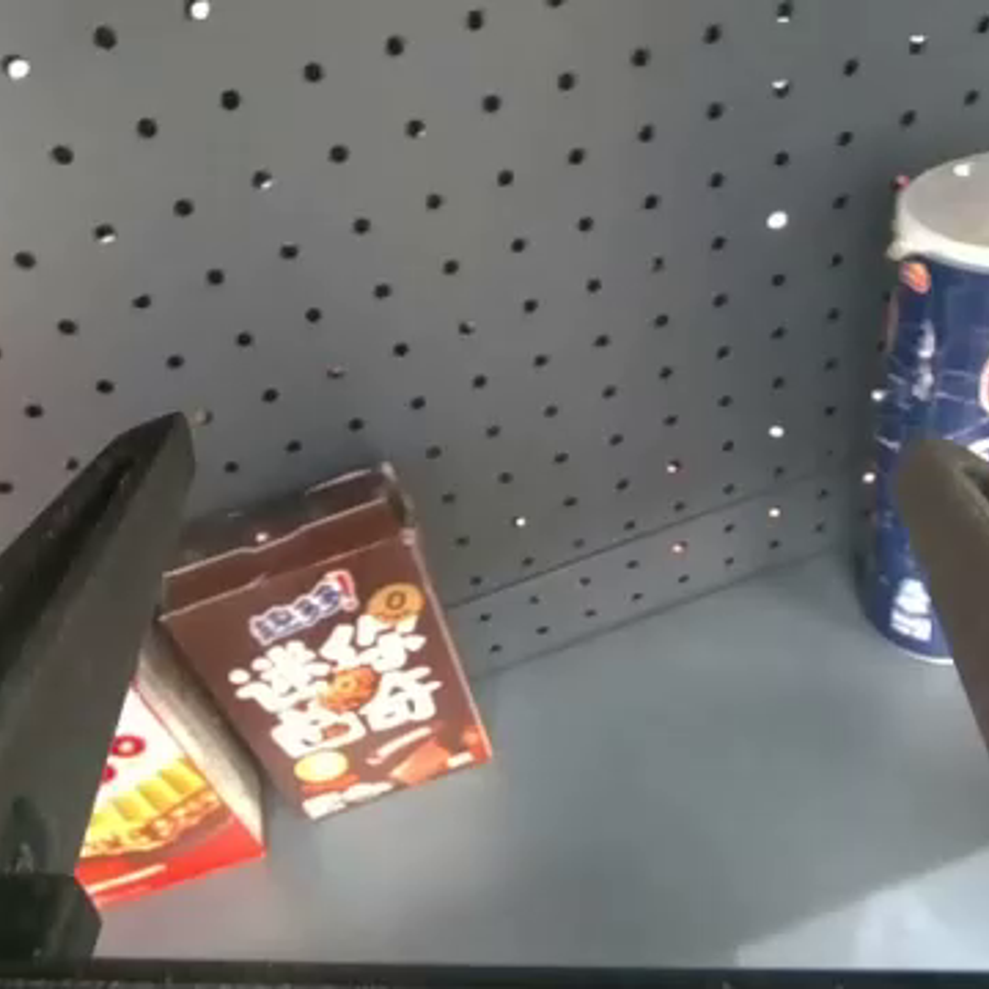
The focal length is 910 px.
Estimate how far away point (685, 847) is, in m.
0.366
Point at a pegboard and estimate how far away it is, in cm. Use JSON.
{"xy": [498, 248], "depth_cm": 31.3}
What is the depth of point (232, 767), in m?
0.387
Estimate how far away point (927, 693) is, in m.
0.392
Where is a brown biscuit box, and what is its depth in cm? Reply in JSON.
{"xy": [325, 674], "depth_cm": 34.9}
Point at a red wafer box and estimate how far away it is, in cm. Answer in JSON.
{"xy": [155, 798], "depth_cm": 35.4}
